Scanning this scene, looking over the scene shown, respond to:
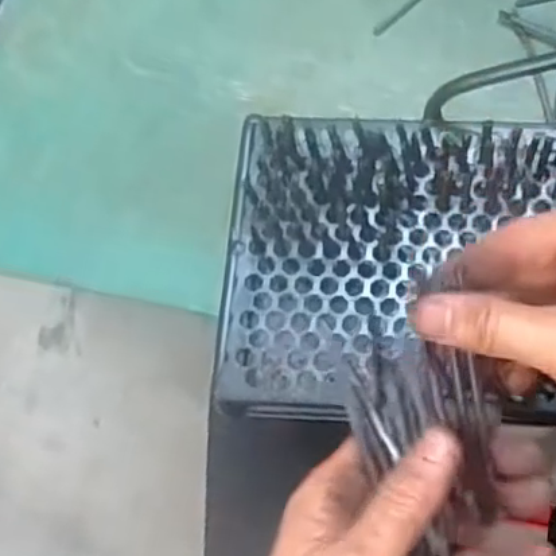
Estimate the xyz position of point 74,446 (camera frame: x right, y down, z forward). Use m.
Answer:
(-0.262, 0.220, 1.106)

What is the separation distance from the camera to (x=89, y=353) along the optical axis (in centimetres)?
111.4

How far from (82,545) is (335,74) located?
81.2cm

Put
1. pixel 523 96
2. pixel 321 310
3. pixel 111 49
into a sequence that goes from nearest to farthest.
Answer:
pixel 321 310 < pixel 523 96 < pixel 111 49

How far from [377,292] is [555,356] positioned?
117 millimetres

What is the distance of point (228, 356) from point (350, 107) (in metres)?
0.192

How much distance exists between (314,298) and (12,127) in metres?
0.256

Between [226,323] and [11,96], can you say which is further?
[11,96]

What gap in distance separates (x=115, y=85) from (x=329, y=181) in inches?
7.90

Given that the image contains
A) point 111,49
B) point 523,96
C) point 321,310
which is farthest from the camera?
point 111,49

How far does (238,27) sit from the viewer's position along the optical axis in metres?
0.508

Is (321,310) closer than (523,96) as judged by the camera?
Yes

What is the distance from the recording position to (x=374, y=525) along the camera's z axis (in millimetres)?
271

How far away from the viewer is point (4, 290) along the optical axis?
1.135 metres

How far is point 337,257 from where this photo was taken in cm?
36.8

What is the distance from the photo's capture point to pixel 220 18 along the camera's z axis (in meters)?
0.512

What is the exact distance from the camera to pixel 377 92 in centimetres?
47.9

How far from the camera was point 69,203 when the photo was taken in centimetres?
48.9

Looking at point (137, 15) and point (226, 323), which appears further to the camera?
point (137, 15)

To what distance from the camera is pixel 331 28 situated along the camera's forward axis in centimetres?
49.8

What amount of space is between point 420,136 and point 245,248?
0.322 feet

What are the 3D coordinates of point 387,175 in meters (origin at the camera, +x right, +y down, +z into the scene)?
(0.052, -0.048, 0.367)

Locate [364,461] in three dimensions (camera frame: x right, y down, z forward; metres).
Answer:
(0.033, 0.069, 0.300)
